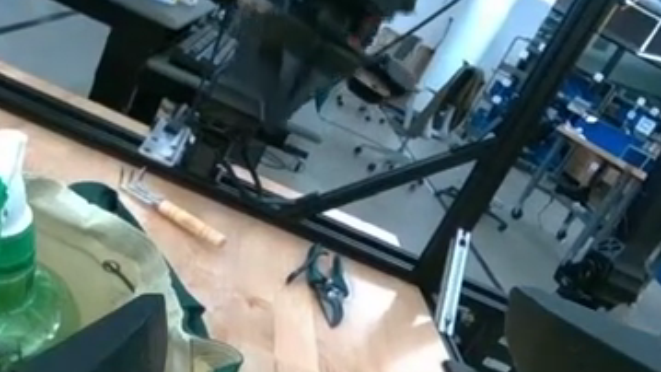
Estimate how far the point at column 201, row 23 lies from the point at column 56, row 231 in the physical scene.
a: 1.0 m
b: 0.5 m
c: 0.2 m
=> a
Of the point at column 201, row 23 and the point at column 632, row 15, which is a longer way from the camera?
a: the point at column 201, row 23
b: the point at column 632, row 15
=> b
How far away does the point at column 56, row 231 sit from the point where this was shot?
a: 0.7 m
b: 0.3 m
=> b
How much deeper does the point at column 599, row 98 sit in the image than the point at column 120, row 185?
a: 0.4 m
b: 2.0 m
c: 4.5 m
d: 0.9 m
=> c
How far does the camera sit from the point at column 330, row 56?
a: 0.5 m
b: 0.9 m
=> a
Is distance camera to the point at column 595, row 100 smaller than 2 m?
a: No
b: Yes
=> a
